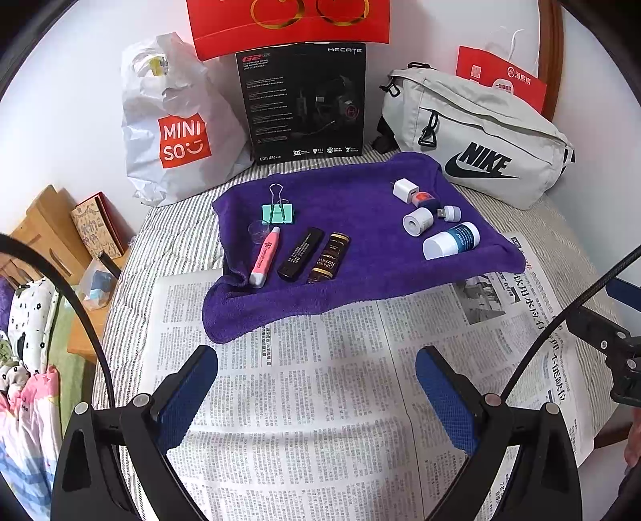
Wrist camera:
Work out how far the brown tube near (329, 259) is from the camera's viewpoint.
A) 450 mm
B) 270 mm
B) 270 mm

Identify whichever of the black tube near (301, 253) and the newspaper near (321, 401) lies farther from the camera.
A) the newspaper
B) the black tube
B) the black tube

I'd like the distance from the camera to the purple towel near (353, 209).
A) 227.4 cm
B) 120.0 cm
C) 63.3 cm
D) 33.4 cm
D) 33.4 cm

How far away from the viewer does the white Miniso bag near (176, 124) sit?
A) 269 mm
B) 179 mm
A) 269 mm

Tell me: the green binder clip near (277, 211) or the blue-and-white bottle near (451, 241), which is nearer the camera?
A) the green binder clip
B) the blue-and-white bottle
B) the blue-and-white bottle

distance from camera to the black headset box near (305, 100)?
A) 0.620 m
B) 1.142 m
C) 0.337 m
C) 0.337 m

